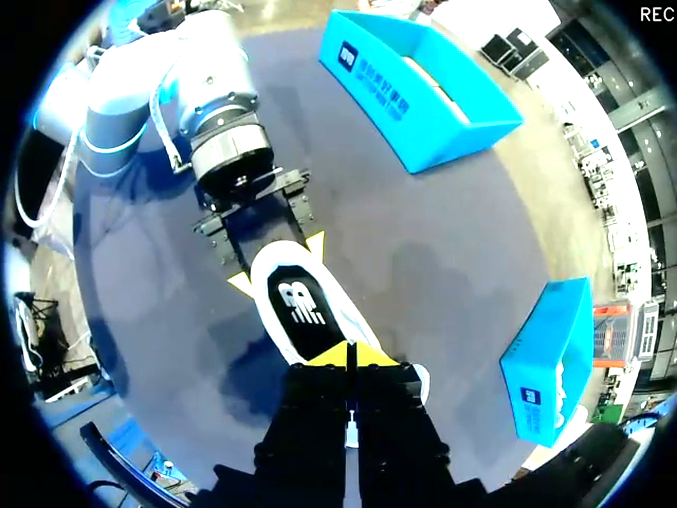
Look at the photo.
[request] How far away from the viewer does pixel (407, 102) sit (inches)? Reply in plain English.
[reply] That's 10 in.
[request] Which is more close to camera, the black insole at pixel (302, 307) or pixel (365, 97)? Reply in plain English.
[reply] That would be the black insole at pixel (302, 307).
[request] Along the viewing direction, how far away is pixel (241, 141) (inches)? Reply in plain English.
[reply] 5 in, roughly.
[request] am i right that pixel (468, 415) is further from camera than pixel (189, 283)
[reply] yes
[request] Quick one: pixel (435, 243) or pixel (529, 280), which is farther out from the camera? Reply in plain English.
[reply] Pixel (529, 280) is more distant.
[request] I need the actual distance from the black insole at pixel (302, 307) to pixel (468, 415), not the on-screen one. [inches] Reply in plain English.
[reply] Just about 15 in.
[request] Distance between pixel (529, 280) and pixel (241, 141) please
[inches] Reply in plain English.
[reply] 24 in or so.
